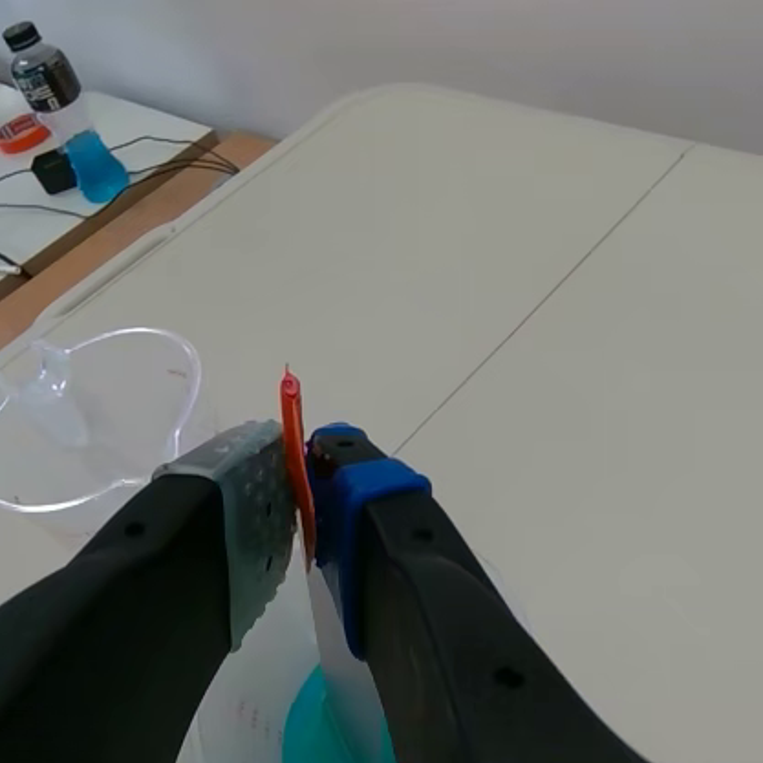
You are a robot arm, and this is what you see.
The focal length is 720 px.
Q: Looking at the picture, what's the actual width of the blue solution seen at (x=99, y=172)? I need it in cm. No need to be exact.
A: 6 centimeters wide.
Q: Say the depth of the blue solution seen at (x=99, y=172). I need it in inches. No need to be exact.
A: It's about 38 inches away.
